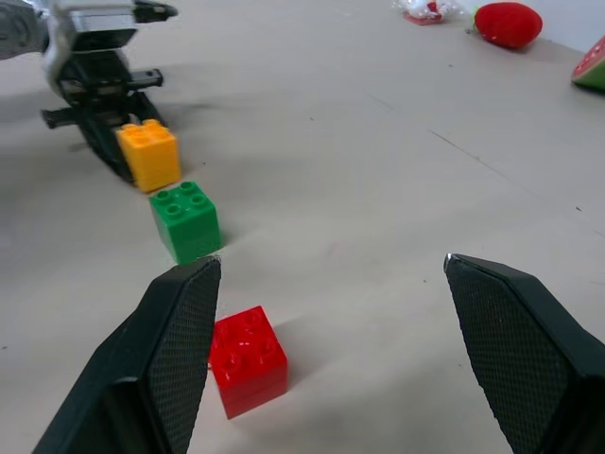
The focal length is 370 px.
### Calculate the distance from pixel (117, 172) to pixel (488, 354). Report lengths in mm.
275 millimetres

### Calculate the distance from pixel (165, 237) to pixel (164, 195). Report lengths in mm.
25 millimetres

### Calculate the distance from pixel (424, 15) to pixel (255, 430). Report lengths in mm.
692 millimetres

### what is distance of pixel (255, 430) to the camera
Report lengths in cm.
16.5 centimetres

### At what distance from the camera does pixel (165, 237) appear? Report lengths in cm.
22.4 centimetres

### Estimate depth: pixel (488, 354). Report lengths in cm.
8.0 centimetres

